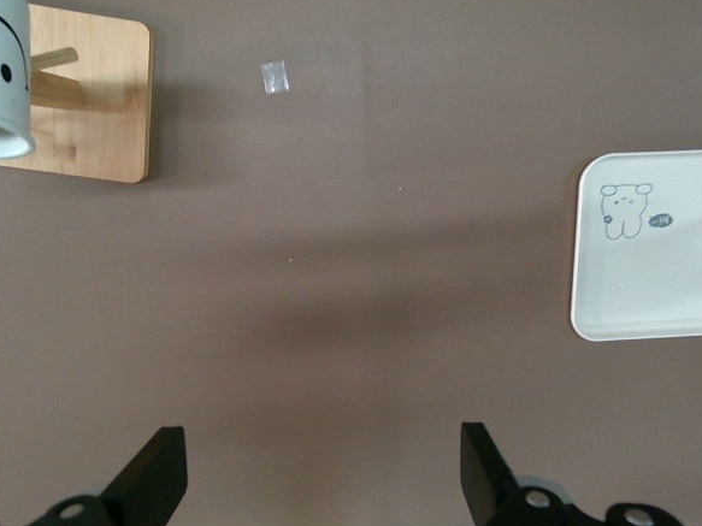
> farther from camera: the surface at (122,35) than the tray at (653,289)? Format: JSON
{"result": false}
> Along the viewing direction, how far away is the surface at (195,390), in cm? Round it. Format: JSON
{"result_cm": 56}
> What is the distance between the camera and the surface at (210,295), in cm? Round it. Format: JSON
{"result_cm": 53}
